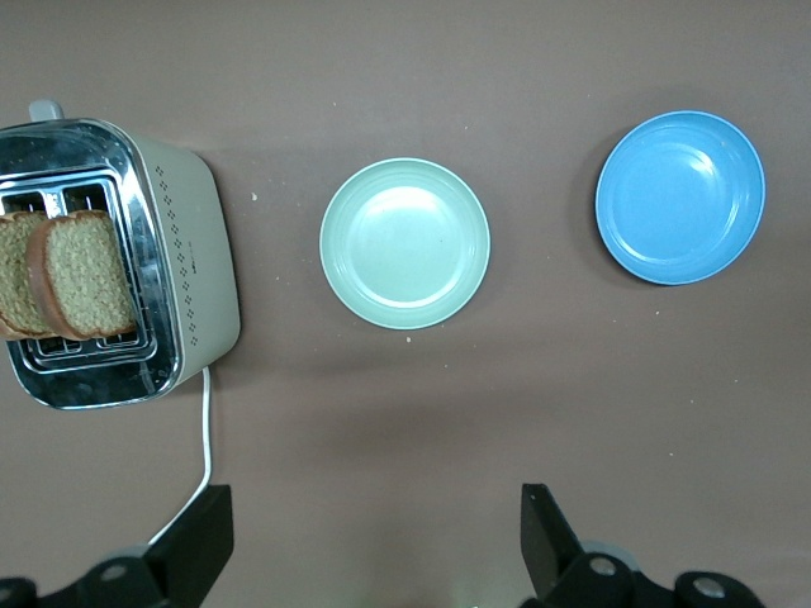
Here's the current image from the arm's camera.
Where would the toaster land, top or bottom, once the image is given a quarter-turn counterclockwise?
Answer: bottom
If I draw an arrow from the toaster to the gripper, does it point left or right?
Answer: right
